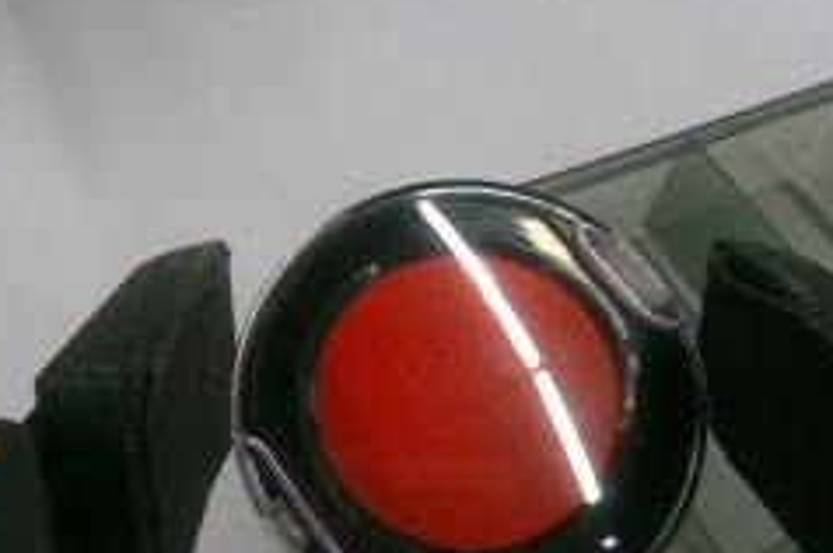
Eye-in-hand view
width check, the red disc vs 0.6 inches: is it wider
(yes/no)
Yes
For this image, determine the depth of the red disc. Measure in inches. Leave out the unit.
3.5
